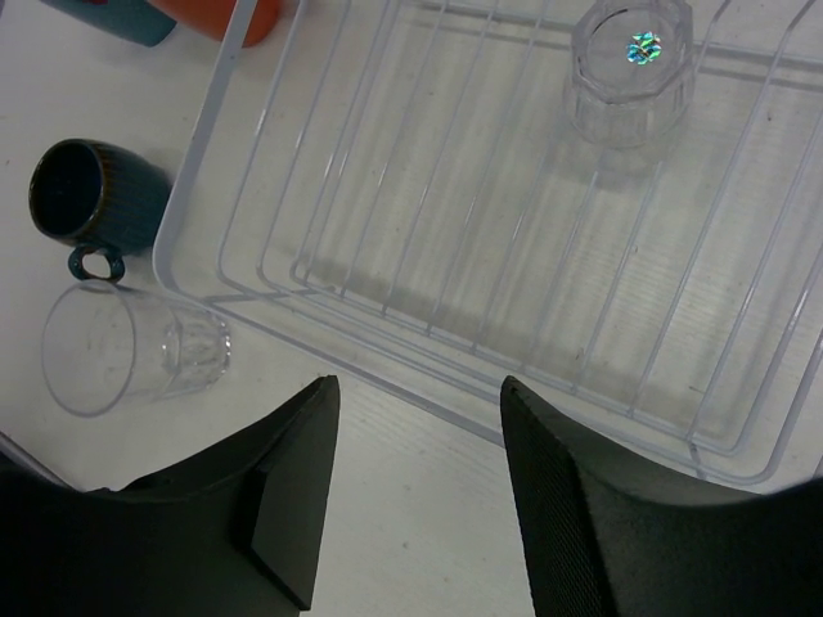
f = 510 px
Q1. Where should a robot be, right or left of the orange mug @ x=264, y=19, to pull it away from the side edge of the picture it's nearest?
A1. Right

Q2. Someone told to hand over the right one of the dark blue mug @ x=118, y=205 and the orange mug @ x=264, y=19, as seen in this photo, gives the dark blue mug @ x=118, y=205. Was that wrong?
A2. Yes

